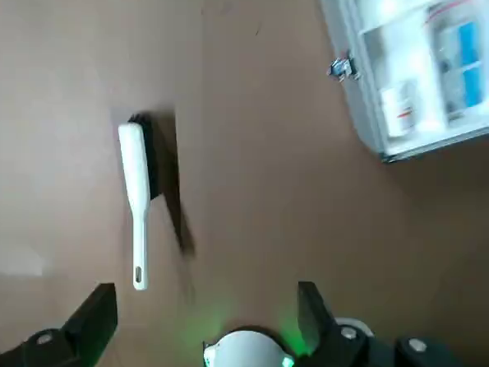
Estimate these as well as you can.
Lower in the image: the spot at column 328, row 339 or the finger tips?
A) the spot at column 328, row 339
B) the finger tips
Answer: A
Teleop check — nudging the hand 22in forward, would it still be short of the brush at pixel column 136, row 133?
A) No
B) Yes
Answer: A
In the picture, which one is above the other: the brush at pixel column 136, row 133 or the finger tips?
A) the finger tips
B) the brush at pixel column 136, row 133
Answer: B
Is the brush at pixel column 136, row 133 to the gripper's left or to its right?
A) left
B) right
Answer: A
